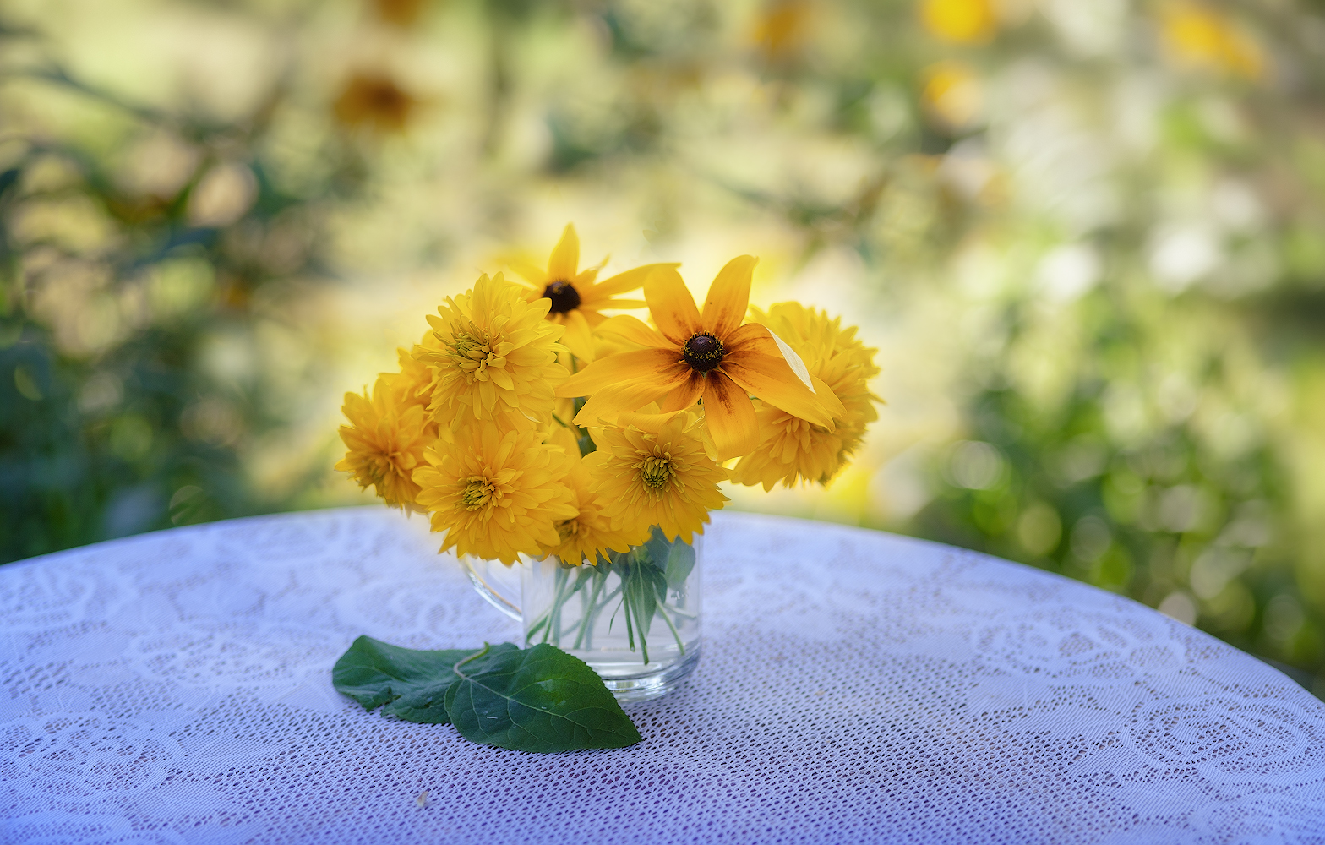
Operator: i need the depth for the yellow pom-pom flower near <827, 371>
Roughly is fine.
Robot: 579 millimetres
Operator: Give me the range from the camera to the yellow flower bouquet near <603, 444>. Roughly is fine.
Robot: 553 millimetres
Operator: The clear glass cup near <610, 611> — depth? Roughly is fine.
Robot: 613 millimetres
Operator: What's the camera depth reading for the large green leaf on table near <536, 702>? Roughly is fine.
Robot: 583 millimetres
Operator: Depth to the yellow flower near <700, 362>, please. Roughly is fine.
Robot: 567 millimetres
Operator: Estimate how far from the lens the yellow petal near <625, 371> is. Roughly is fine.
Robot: 567 millimetres
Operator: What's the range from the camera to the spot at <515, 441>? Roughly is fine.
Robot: 556 millimetres
